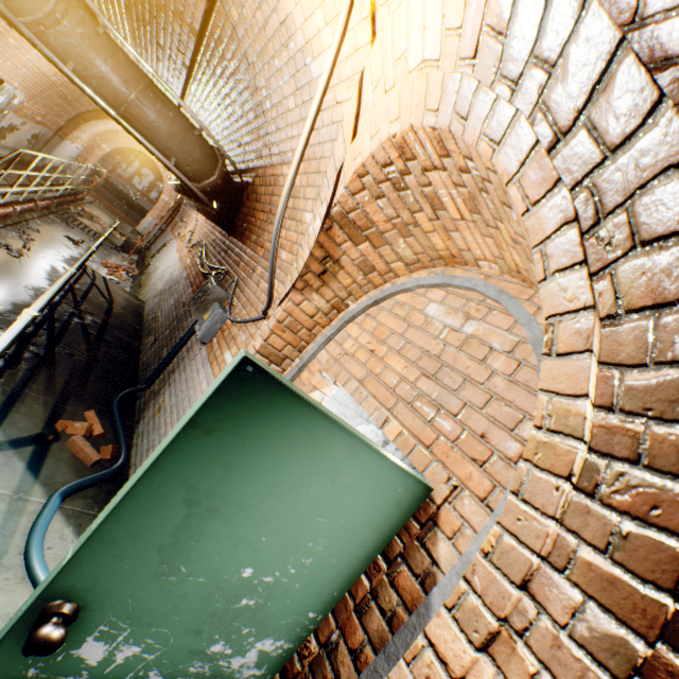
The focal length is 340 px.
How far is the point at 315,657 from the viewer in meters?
1.41

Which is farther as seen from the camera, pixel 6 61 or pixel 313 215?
pixel 6 61

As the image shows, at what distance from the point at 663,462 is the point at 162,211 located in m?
23.2

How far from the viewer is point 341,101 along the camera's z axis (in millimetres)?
2039

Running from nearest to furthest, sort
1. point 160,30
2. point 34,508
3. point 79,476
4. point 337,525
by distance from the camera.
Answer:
point 337,525 < point 34,508 < point 79,476 < point 160,30

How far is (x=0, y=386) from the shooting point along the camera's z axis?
10.2 feet

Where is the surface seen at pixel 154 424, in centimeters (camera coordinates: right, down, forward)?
(-197, 91, 361)

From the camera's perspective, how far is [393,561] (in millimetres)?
1407

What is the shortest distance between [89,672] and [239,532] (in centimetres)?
67

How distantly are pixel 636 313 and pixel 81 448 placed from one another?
3.95m

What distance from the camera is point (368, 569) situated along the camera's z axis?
1433 mm

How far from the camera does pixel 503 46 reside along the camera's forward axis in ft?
3.38

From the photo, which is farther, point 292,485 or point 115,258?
point 115,258

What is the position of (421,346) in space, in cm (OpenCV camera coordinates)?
(48, 4, 196)

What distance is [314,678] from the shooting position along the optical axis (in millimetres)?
1364

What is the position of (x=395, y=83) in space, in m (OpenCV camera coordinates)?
(0.24, -1.12, 1.48)

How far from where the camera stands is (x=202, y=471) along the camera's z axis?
42.7 inches

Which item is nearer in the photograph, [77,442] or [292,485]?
[292,485]

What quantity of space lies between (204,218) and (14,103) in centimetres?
458

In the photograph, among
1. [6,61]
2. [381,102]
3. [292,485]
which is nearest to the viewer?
[292,485]

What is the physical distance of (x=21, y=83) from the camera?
7.78m

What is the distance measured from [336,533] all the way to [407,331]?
1.20 m

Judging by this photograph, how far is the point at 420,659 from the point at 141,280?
39.4ft
